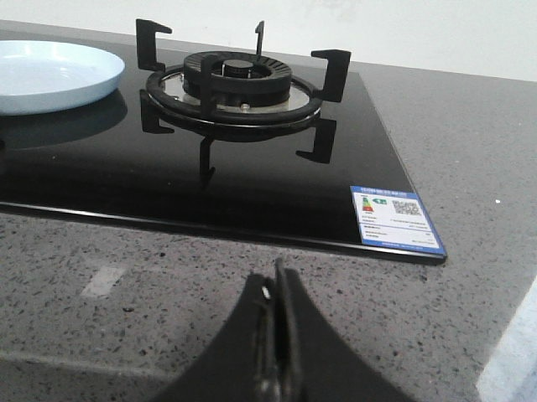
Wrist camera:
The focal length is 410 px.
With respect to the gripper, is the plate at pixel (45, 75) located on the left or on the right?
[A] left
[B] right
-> [A]
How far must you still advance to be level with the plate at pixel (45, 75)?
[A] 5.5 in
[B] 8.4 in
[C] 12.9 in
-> [C]
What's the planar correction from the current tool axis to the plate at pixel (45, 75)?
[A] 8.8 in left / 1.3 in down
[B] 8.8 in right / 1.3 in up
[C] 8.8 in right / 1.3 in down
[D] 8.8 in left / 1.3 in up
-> [D]
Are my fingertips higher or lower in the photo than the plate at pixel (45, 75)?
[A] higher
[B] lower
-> [B]
